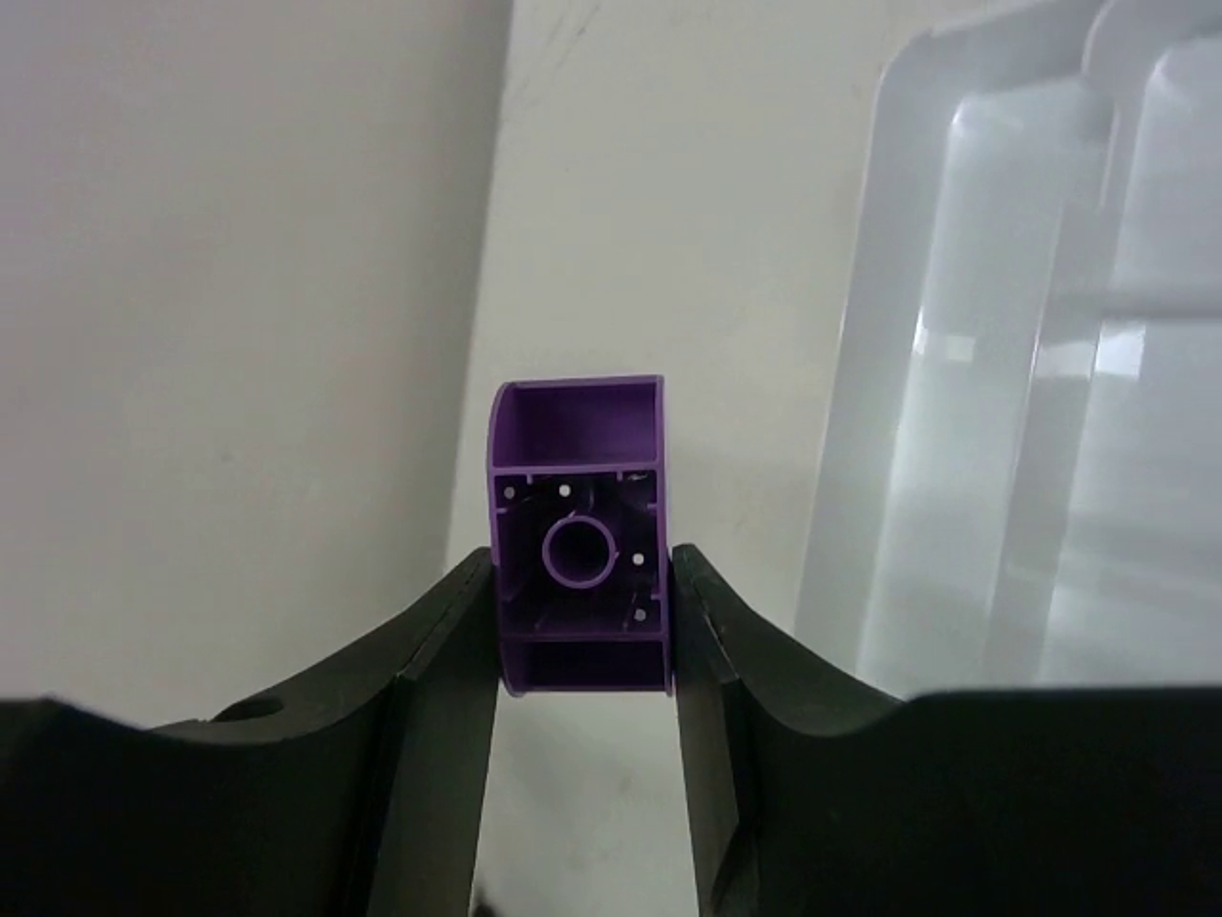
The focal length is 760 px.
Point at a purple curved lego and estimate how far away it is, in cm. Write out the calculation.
Position in the image: (579, 554)
Edge pixels: (573, 381), (582, 688)
Span in the image = √((582 - 573)² + (688 - 381)²) = 307 px
Real span ≈ 5.8 cm
Depth = focal length × real span / span in the image = 760 × 5.8 / 307 = 14.4 cm
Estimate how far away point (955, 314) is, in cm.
26.5
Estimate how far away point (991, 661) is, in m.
0.25
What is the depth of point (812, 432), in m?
0.32
